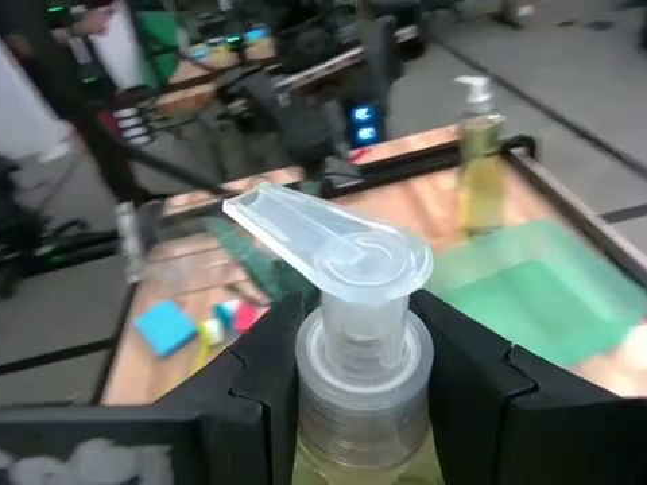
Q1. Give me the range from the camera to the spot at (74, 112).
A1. About 2.4 ft.

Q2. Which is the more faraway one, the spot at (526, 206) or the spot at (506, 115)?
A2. I'd go with the spot at (506, 115).

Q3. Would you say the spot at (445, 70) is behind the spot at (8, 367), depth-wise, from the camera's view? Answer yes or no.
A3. Yes.

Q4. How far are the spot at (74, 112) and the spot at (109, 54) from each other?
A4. It's about 4.7 ft.

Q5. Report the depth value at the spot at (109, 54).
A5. It's roughly 6.2 ft from the lens.

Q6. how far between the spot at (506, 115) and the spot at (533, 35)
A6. Just about 5.2 ft.

